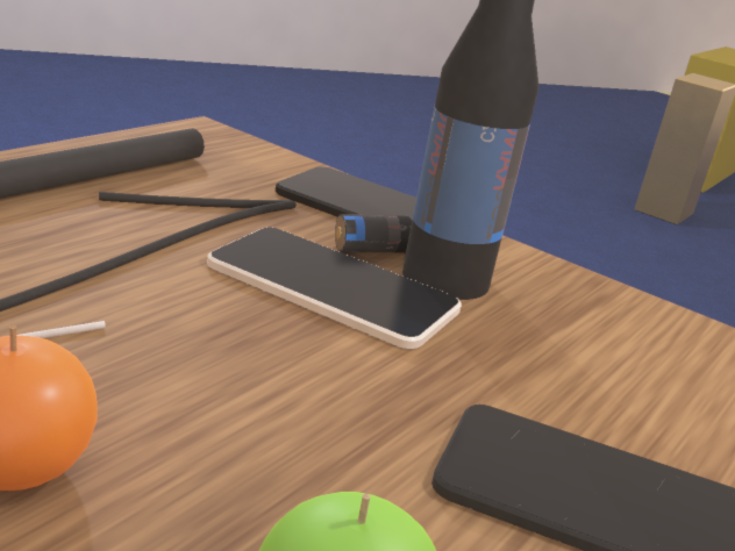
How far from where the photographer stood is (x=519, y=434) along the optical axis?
1.380 ft

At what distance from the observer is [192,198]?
2.067 ft

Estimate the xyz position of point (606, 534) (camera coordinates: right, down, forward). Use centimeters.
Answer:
(10.1, 10.9, 36.4)

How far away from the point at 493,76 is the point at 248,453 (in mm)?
259

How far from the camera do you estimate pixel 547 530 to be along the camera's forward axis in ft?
1.200

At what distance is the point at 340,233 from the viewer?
1.946ft

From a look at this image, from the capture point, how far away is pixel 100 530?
33.1 centimetres

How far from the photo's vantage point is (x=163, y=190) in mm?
652

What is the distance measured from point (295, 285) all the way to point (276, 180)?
0.203 m

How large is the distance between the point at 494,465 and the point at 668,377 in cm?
17.0

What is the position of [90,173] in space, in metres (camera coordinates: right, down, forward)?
(-0.202, -0.074, 0.631)

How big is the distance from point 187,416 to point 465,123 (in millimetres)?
238

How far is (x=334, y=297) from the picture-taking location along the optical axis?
0.520 metres

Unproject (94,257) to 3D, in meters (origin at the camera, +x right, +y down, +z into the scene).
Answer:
(-0.169, -0.011, 0.536)

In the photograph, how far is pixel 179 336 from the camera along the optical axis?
1.535 ft

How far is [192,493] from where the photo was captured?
35.8 cm
